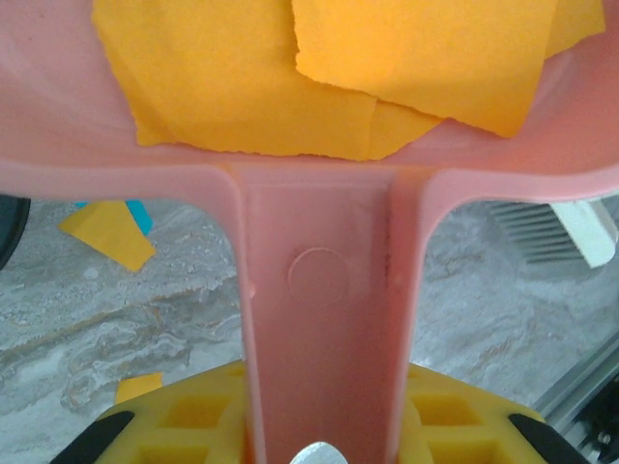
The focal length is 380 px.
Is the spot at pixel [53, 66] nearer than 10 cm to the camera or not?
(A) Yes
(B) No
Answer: A
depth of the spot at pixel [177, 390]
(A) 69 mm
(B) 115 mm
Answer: A
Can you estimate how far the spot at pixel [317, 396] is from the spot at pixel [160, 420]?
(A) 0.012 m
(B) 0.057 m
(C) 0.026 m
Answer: C
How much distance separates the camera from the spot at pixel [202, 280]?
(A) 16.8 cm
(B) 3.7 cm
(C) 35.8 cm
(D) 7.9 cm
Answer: C
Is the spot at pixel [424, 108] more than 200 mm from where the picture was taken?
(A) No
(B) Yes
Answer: A
